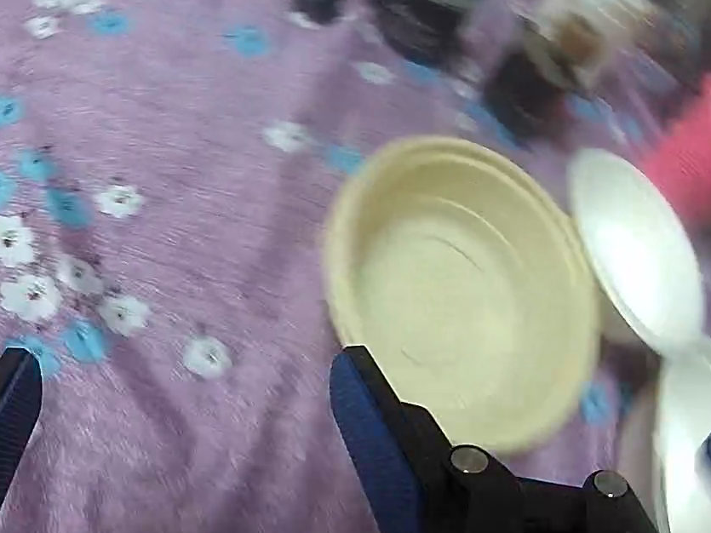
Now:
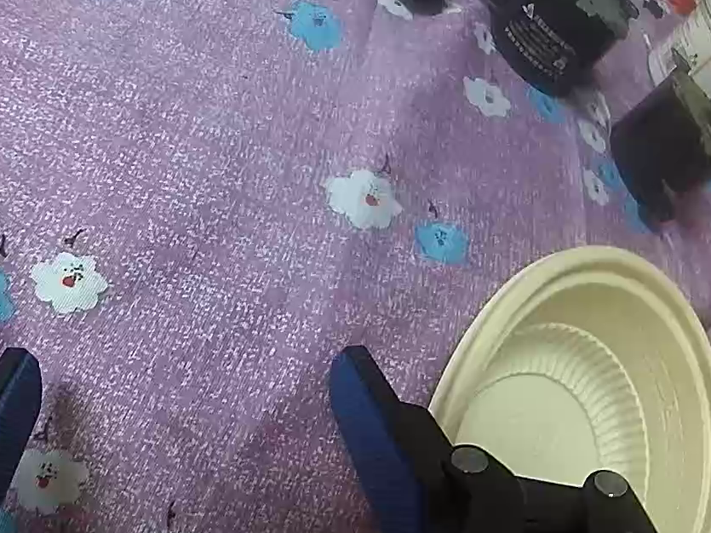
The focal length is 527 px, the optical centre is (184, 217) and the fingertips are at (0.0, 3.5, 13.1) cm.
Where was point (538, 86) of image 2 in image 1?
[414, 60]
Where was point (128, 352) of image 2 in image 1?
[162, 236]
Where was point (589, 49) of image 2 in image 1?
[448, 29]
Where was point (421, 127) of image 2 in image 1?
[327, 95]
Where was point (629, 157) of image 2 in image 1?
[493, 97]
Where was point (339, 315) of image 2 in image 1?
[283, 202]
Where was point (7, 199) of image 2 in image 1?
[74, 159]
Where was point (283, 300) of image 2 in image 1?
[248, 197]
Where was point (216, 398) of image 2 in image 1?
[219, 256]
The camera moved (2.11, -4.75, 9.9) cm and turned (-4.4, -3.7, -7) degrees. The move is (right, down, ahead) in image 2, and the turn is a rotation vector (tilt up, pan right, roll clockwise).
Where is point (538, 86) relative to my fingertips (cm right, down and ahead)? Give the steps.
Same point in image 1: (414, 60)
Lens distortion: too large to triangulate
Depth: about 20.8 cm
Right of the camera: about 17.2 cm
Down from the camera: about -6.4 cm
From the fingertips = (right, down, depth) - fingertips = (17.2, -6.4, 20.8) - (0.0, 3.5, 13.1) = (17.2, -9.9, 7.7) cm
Would closing now pinch that exact spot? no
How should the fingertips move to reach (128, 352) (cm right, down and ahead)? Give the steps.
Same point in image 1: (162, 236)
Lens distortion: small
Without the rotation = (162, 236) rotated by (4.4, 3.7, 7) degrees = (196, 195)
Disparity in y = 195 - 352 = -157 px
Pixels from centre = 195 - 217 = -22 px
Depth = (focal length * move down - pixels from centre * move ahead) / disparity = (527 * (-4.75) - (-22) * 9.9) / (-157) = (-2503.25 - (-217.8)) / (-157) = -2285.45 / (-157) = 14.6 cm
Right of the camera = (x - centre x) * depth / focal length = (128 - 184) * 14.6 / 527 = -1.6 cm
Down from the camera = (y - centre y) * depth / focal length = (352 - 217) * 14.6 / 527 = 3.7 cm
From the fingertips = (right, down, depth) - fingertips = (-1.6, 3.7, 14.6) - (0.0, 3.5, 13.1) = (-1.6, 0.2, 1.5) cm
Would closing now pinch that exact spot? maybe
